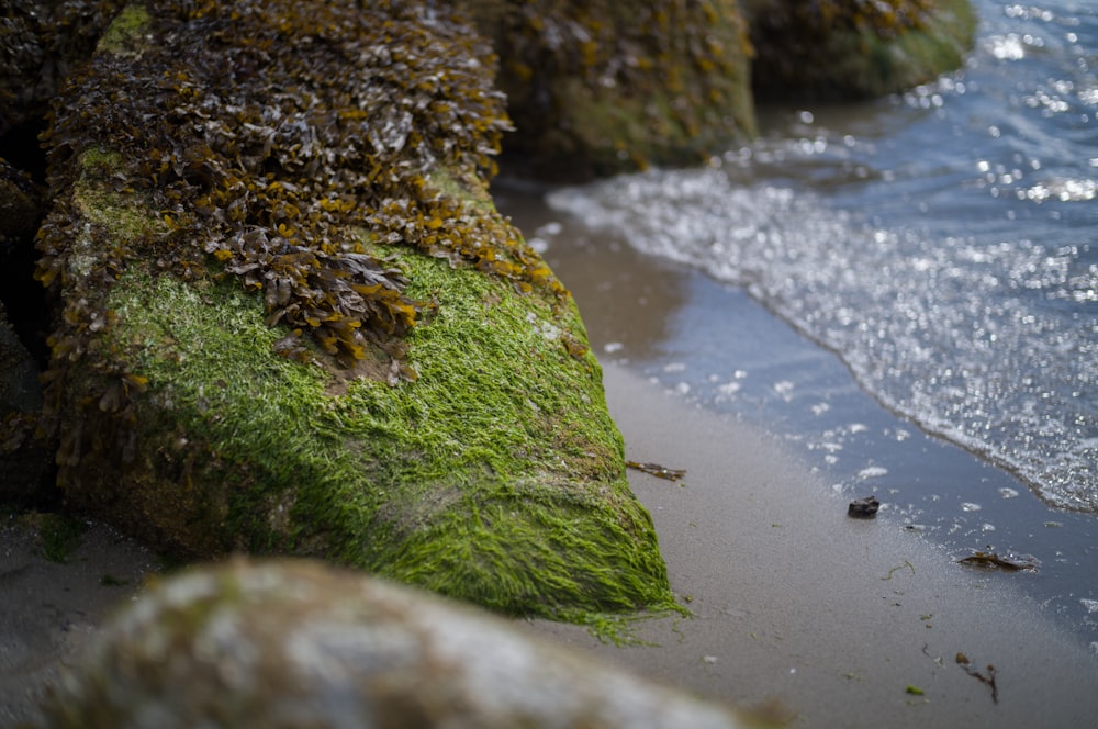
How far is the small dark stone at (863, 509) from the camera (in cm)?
372.9
